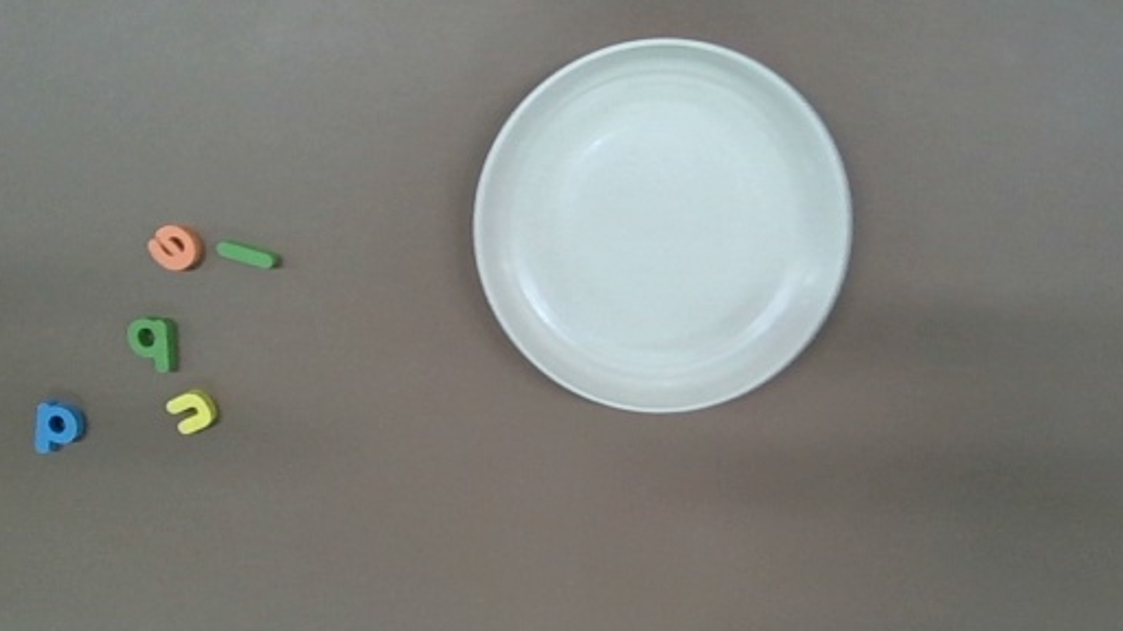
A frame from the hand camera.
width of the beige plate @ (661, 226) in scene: 19.8 centimetres
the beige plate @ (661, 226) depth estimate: 47.0 centimetres
